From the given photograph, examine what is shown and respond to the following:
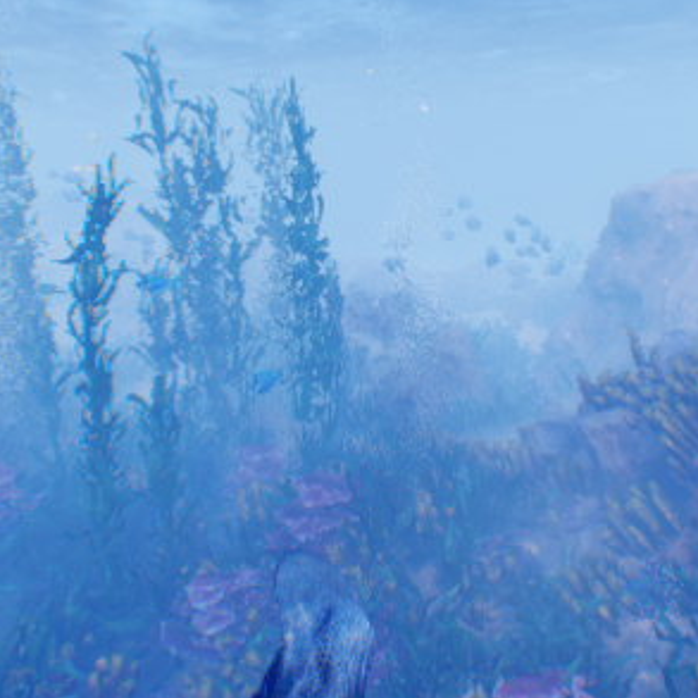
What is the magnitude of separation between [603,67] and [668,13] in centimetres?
1487

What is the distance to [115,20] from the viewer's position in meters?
28.0

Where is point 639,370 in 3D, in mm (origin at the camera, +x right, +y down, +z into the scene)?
(4390, 251, 11446)

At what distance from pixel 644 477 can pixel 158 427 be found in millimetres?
6954

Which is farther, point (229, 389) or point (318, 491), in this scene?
point (229, 389)

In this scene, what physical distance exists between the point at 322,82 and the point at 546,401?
36.2m

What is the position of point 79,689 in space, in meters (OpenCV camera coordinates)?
(-3.33, 4.13, 10.39)

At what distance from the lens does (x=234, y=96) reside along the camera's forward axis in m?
50.3

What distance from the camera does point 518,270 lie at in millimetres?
33140

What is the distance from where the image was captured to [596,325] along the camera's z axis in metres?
22.0

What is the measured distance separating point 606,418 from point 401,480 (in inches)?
130

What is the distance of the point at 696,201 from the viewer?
62.8ft

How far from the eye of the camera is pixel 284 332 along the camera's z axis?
1783 centimetres

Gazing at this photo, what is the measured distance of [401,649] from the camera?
10036 mm

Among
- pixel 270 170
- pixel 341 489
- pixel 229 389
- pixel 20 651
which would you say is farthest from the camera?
pixel 229 389

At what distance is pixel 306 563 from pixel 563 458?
24.6 feet

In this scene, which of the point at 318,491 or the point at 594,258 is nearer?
the point at 318,491

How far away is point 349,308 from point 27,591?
25.7 m

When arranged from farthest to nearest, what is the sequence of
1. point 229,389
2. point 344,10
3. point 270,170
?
point 344,10, point 229,389, point 270,170

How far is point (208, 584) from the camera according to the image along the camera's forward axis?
10.6 meters

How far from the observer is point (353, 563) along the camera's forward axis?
10594mm

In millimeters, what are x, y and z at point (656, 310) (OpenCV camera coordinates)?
(7921, -1082, 19307)
